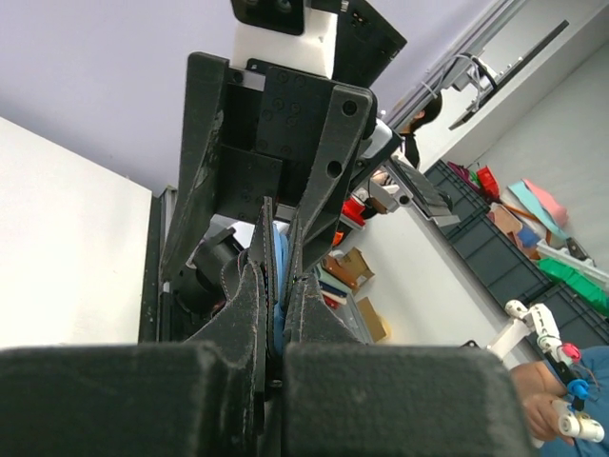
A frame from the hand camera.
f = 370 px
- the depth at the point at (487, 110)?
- Around 2.63 m.
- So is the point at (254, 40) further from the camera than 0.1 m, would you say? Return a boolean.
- True
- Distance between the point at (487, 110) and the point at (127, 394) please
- 3.03 m or so.
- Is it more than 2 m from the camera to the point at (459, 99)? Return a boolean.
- True
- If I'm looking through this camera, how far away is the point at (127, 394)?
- I'd estimate 0.03 m.
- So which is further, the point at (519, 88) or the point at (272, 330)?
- My answer is the point at (519, 88).
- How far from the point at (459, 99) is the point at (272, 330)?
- I get 2.83 m.
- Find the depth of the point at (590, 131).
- Estimated at 2.39 m.
